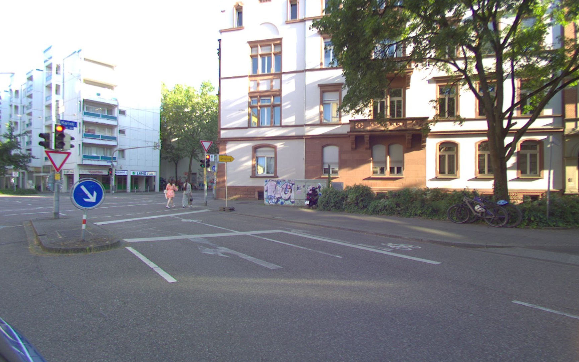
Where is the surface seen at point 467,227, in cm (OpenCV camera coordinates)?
(603, 152, 1142)

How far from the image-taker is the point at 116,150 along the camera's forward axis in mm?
46000

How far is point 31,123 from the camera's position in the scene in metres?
55.3

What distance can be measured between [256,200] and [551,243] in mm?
19591

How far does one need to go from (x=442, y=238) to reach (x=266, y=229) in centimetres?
537

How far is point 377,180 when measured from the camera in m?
23.6

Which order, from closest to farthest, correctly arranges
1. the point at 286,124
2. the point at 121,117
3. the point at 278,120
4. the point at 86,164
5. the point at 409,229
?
the point at 409,229 → the point at 286,124 → the point at 278,120 → the point at 86,164 → the point at 121,117

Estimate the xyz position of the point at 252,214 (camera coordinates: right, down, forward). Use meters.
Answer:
(-1.85, 1.64, 16.78)

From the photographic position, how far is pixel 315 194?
17.7m

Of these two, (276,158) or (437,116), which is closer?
(437,116)

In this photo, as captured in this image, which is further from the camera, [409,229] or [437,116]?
[437,116]

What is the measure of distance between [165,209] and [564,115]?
24960mm

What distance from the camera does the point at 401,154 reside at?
23.3m

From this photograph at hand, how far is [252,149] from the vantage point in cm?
2613

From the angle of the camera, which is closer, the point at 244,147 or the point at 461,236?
the point at 461,236

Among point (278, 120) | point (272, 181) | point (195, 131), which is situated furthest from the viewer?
point (195, 131)

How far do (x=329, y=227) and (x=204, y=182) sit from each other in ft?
190

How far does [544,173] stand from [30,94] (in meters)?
64.8

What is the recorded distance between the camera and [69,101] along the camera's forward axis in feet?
146

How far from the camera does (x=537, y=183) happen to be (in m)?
21.2

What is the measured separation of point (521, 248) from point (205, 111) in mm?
54436

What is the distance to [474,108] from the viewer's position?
72.7ft

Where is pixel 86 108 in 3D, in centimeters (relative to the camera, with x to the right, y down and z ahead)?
(-2743, -947, 4452)
